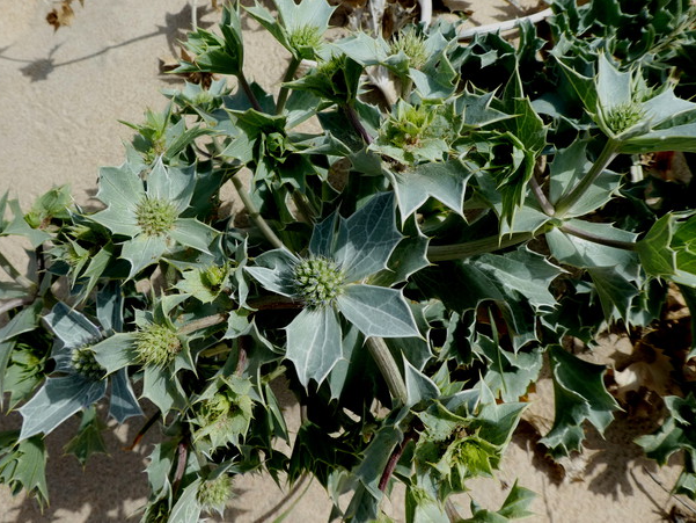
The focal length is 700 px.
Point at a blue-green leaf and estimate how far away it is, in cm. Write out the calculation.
Position in the image: (577, 400)
Opposite edges: (572, 450), (579, 358)
Size in the image = sqrt((579 - 572)^2 + (450 - 358)^2) = 92 px
True size: about 5.0 cm
Distance from the camera = focal length * true size / size in the image = 700 * 5.0 / 92 = 38.0 cm
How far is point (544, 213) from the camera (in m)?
0.308
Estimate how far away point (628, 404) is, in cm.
43.5
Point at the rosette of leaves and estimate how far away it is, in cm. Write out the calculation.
Position in the image: (338, 287)
Opposite edges: (299, 379), (382, 194)
Size in the image = sqrt((382 - 299)^2 + (379 - 194)^2) = 203 px
True size: about 8.7 cm
Distance from the camera = focal length * true size / size in the image = 700 * 8.7 / 203 = 30.0 cm
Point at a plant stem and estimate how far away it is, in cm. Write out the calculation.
Position in the image: (475, 247)
Opposite edges: (427, 256), (535, 234)
Size in the image = sqrt((535 - 427)^2 + (256 - 234)^2) = 110 px
True size: about 5.1 cm
Distance from the camera = focal length * true size / size in the image = 700 * 5.1 / 110 = 32.5 cm
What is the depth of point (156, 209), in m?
0.320
